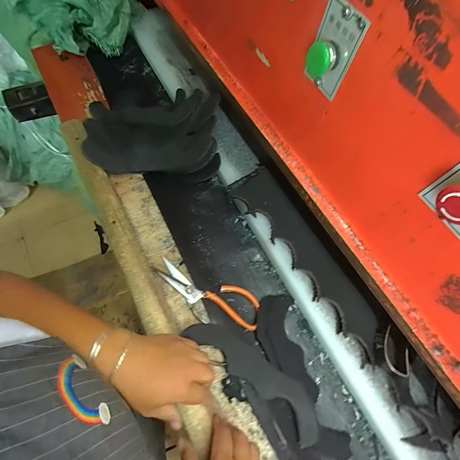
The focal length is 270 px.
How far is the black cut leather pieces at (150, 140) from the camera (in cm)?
56.2
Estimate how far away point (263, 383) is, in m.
0.374
